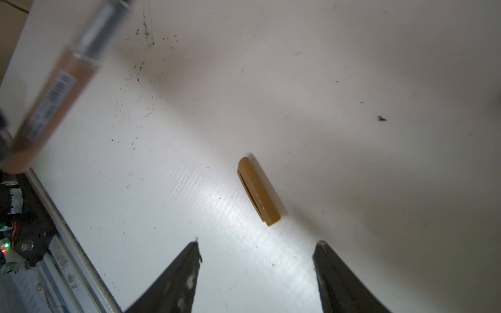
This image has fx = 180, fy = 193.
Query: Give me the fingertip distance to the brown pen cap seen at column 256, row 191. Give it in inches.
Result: Roughly 2.3 in
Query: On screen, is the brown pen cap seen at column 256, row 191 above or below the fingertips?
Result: Above
